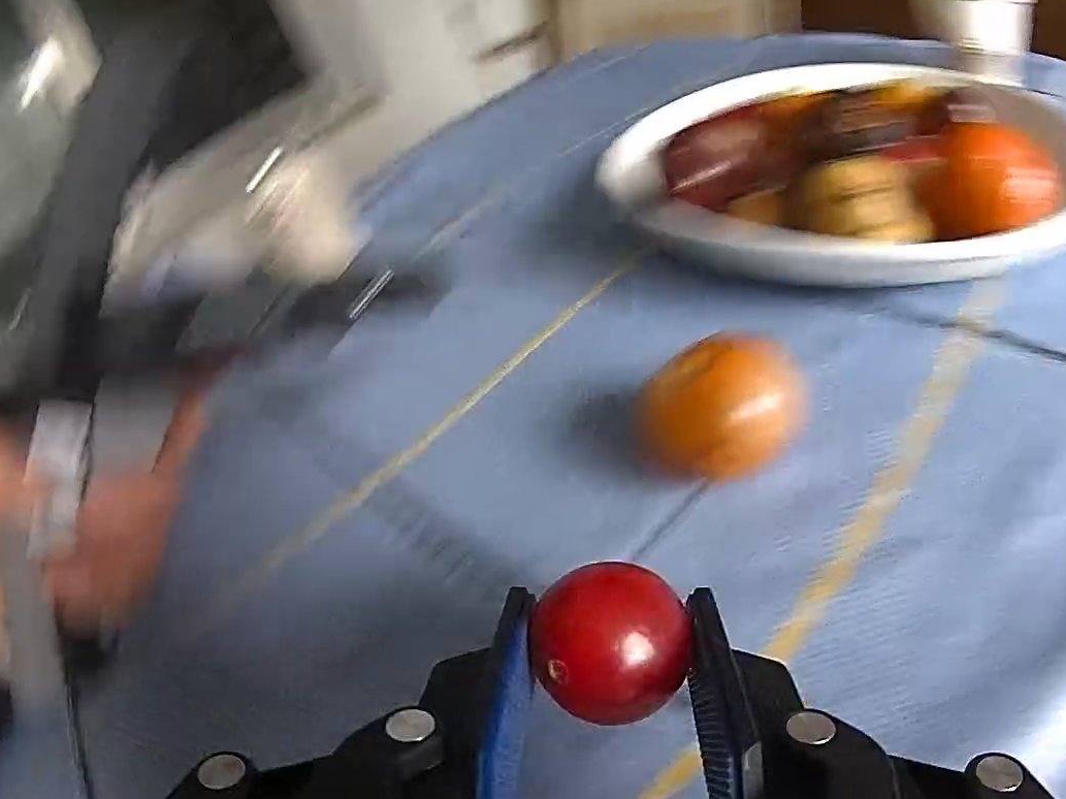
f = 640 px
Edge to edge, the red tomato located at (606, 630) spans 2.8 cm.
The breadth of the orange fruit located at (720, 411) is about 4.8 cm.
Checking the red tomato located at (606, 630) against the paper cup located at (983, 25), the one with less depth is the red tomato.
